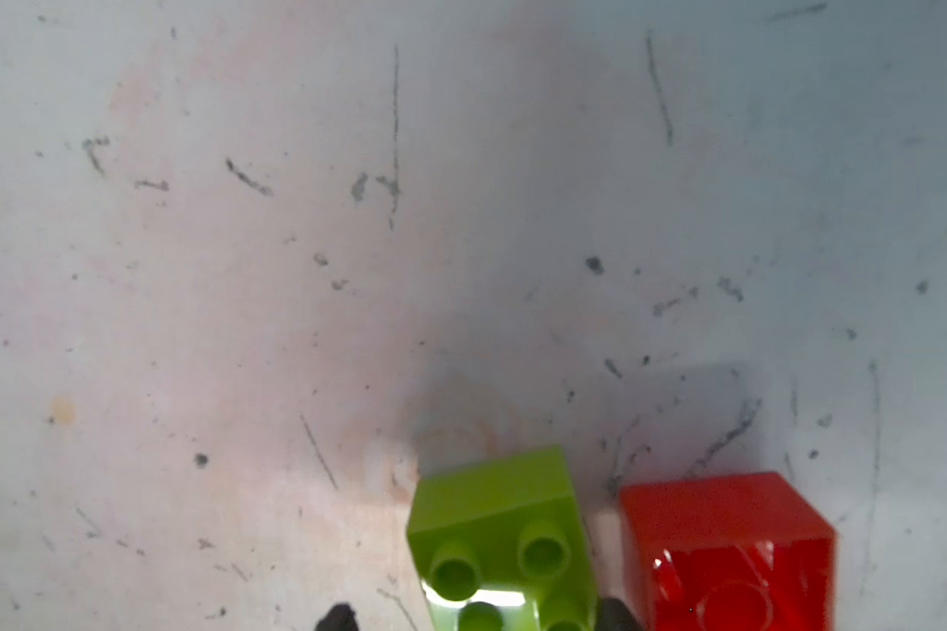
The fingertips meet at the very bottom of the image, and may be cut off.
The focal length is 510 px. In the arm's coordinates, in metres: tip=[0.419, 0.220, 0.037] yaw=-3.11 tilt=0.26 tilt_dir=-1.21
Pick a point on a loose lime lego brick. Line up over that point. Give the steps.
Loose lime lego brick: at (503, 594)
Where the gripper would land: (466, 623)
Offset right in the picture ≈ 0.006 m
Offset up in the picture ≈ 0.005 m
Picture right, in the arm's axes = (cos(yaw), sin(yaw)) = (cos(-3.11), sin(-3.11)) = (-1.000, -0.032)
Picture up, in the arm's axes = (-sin(yaw), cos(yaw)) = (0.032, -1.000)
Move = offset right * picture right + offset up * picture up = 0.006 * (-1.000, -0.032) + 0.005 * (0.032, -1.000) = (-0.006, -0.005) m
Goal = tip + move = (0.419, 0.220) + (-0.006, -0.005) = (0.413, 0.215) m
Distance to move = sqrt((-0.006)^2 + (-0.005)^2) = 0.008 m
Lined up to begin with (within 0.02 m)? 0.008 < 0.02, so yes
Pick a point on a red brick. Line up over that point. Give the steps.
Red brick: at (736, 570)
Where the gripper would land: (466, 623)
Offset right in the picture ≈ 0.047 m
Offset up in the picture ≈ 0.013 m
Picture right, in the arm's axes = (cos(yaw), sin(yaw)) = (cos(-3.11), sin(-3.11)) = (-1.000, -0.032)
Picture up, in the arm's axes = (-sin(yaw), cos(yaw)) = (0.032, -1.000)
Move = offset right * picture right + offset up * picture up = 0.047 * (-1.000, -0.032) + 0.013 * (0.032, -1.000) = (-0.047, -0.015) m
Goal = tip + move = (0.419, 0.220) + (-0.047, -0.015) = (0.372, 0.205) m
Distance to move = sqrt((-0.047)^2 + (-0.015)^2) = 0.049 m
Lined up to begin with (within 0.02 m)? 0.049 >= 0.02, so no
